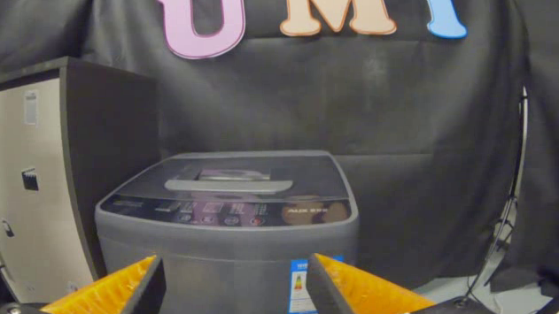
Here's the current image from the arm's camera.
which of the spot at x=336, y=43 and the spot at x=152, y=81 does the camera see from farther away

the spot at x=336, y=43

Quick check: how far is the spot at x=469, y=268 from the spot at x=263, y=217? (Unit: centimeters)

102.4 cm

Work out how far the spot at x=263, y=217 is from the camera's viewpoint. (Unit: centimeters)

33.5 cm

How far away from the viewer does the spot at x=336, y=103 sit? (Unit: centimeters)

77.1 cm

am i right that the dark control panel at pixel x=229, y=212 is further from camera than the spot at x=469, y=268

no

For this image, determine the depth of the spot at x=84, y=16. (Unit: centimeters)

72.9 cm

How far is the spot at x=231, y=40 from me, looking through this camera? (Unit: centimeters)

74.8 cm

